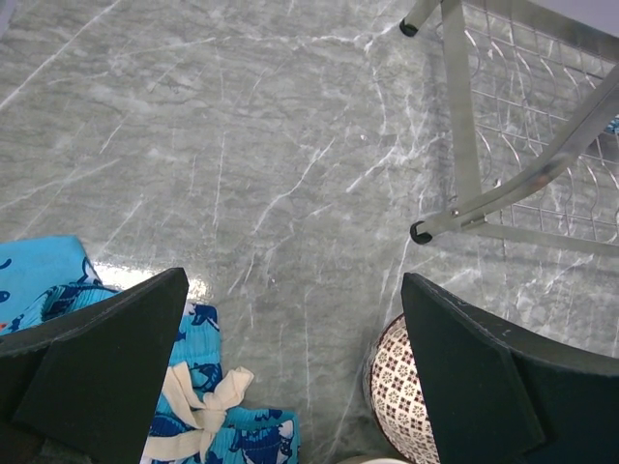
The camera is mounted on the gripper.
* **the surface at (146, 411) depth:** 11.4 cm
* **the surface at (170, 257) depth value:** 30.2 cm
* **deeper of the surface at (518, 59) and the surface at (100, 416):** the surface at (518, 59)
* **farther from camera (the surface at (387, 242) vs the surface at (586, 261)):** the surface at (586, 261)
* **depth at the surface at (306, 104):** 38.2 cm
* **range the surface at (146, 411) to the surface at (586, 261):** 52.1 cm
